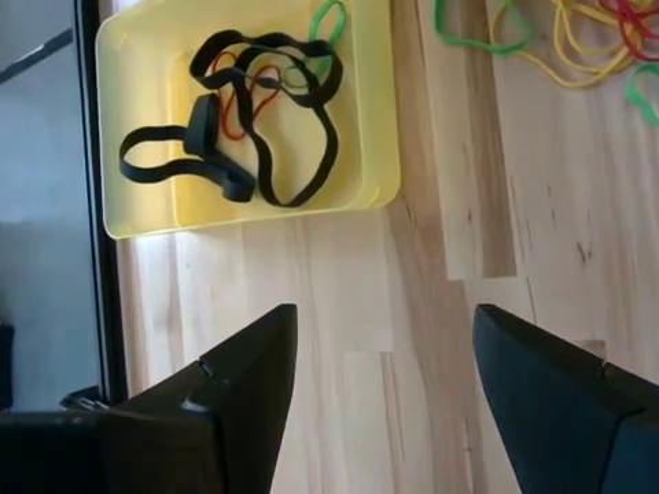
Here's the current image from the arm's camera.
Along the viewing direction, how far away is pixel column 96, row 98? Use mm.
about 495 millimeters
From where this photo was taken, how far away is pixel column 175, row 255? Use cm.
about 43.7 centimeters
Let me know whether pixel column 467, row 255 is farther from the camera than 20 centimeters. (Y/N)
Y
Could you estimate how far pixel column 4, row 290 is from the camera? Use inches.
about 100.8 inches
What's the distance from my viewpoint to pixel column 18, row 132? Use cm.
about 247.4 centimeters
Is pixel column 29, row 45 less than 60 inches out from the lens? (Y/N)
N
